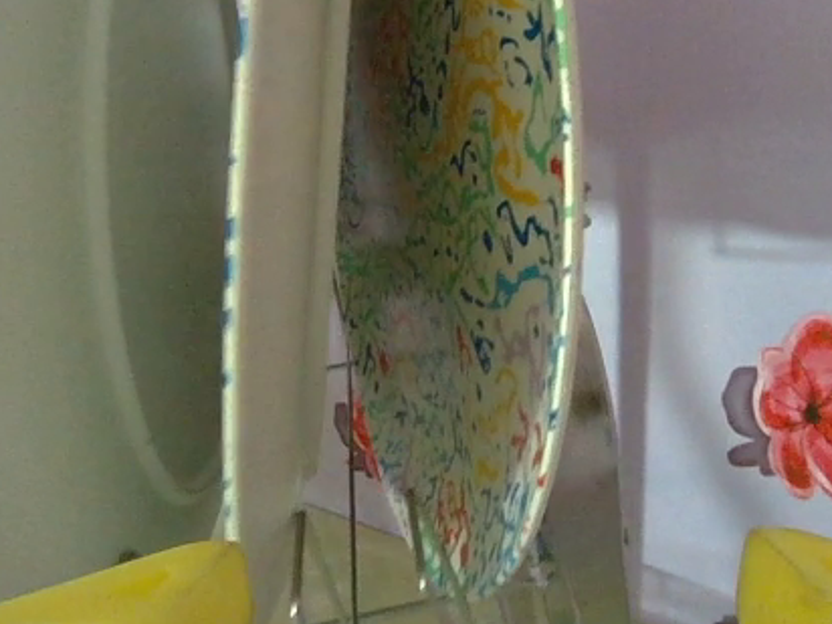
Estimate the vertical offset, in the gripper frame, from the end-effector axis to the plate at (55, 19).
Up 54 mm.
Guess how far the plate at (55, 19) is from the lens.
Around 132 mm.
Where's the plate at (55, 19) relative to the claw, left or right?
Left.
